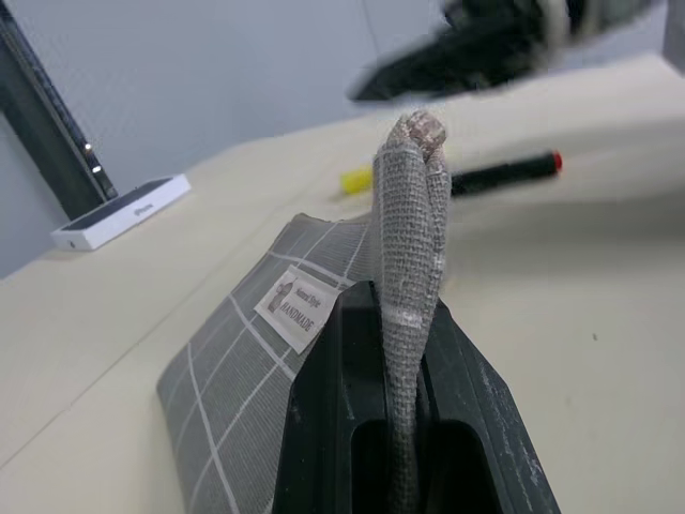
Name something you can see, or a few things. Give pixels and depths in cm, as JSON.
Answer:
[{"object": "small white label", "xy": [298, 306], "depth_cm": 15.1}, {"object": "highlighter", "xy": [359, 180], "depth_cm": 41.9}]

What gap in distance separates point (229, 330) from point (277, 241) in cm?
5.2

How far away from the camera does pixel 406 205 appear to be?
70 mm

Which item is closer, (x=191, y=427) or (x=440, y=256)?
(x=440, y=256)

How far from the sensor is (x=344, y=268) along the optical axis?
145 mm

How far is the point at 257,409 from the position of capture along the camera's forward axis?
137mm

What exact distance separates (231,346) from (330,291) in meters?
0.060

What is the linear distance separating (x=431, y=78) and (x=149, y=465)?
22.7 cm

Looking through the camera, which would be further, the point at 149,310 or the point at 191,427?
the point at 149,310

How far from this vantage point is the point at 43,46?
2.636 feet

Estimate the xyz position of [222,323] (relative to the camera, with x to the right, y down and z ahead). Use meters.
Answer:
(-0.057, 0.030, 0.201)

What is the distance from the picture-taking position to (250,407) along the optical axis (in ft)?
0.459

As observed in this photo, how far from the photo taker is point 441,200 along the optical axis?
0.072m

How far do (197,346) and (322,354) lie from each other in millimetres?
159

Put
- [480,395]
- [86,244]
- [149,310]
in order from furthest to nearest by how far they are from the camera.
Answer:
1. [86,244]
2. [149,310]
3. [480,395]

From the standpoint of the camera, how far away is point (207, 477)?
143 mm

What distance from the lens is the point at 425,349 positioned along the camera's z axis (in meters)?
0.067

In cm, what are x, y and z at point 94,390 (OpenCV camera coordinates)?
(-15.4, 8.1, 26.3)
